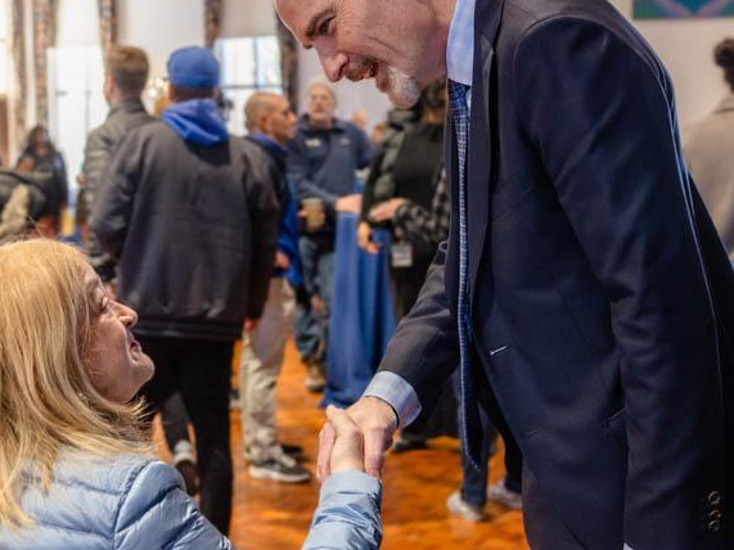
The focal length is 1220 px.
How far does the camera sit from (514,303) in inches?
54.3

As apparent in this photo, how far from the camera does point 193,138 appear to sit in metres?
3.67

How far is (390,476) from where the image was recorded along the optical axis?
5.02 meters

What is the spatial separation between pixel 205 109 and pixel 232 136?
18cm

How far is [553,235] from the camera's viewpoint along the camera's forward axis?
1.35 metres

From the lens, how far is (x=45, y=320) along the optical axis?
1.28 metres

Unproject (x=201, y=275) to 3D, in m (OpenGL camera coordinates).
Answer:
(-0.50, 0.00, -3.63)

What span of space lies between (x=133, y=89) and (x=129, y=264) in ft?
4.04

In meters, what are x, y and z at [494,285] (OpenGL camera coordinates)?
(0.14, -0.01, -1.40)

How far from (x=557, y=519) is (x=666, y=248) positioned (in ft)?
1.25

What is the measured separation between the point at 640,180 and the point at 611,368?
8.7 inches

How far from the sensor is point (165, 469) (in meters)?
1.24

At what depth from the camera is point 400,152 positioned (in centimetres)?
475

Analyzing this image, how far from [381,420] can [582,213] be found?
42cm

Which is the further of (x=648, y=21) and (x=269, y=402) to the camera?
(x=648, y=21)

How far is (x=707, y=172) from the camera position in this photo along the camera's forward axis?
164 inches

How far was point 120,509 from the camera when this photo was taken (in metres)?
1.18

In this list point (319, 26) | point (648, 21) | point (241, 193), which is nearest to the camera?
point (319, 26)

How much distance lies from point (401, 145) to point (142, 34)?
10991mm

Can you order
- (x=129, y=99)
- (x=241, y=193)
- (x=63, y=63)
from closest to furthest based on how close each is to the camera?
1. (x=241, y=193)
2. (x=129, y=99)
3. (x=63, y=63)

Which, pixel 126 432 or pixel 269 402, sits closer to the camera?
pixel 126 432

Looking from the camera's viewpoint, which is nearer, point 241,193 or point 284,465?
point 241,193

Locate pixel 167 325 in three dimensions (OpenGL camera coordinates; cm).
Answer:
(-59, -15, -359)
